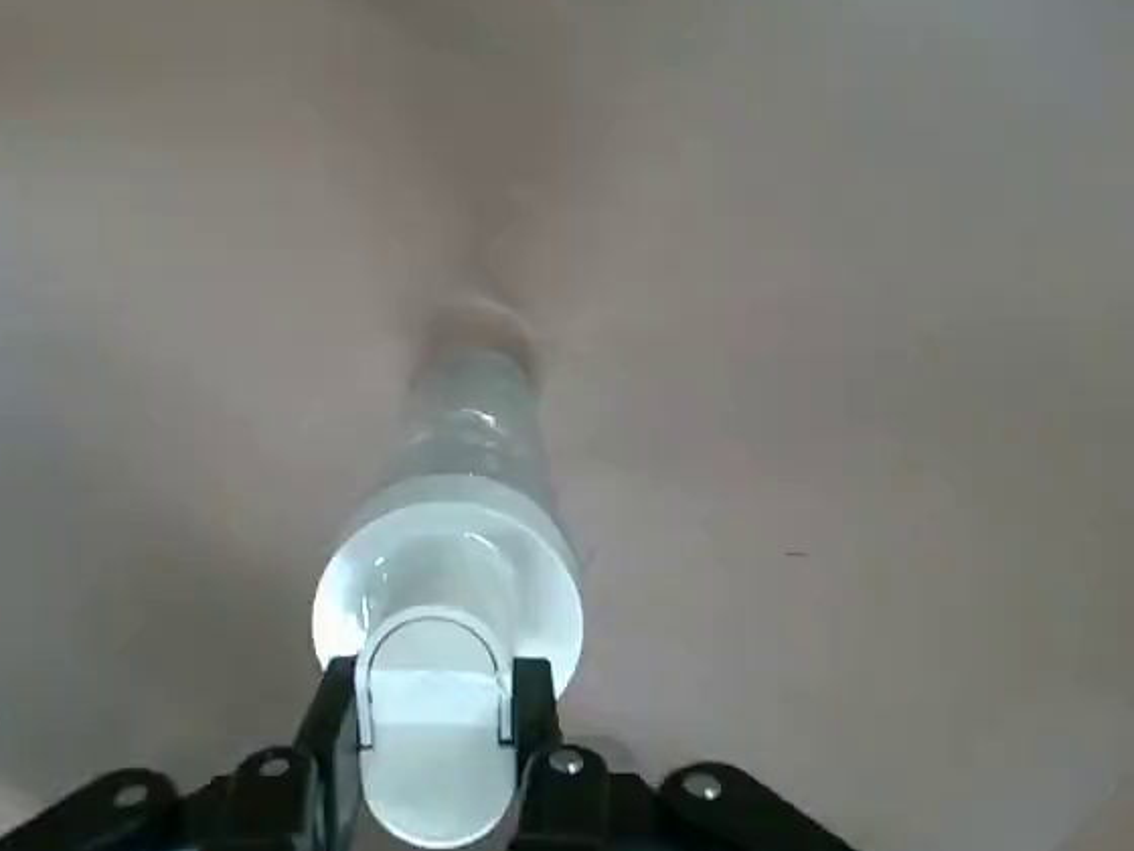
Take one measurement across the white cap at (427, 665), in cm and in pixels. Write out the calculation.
True size: about 7.0 cm
Edge pixels: (364, 796), (512, 491)
Size in pixels = sqrt((512 - 364)^2 + (796 - 491)^2) = 339 px
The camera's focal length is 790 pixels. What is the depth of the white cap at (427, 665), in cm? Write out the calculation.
Distance = focal length * true size / size in pixels = 790 * 7.0 / 339 = 16.3 cm
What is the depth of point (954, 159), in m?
0.357
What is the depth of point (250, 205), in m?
0.375
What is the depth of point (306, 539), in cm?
41.2
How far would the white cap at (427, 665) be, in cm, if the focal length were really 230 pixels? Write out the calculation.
Distance = focal length * true size / size in pixels = 230 * 7.0 / 339 = 4.7 cm
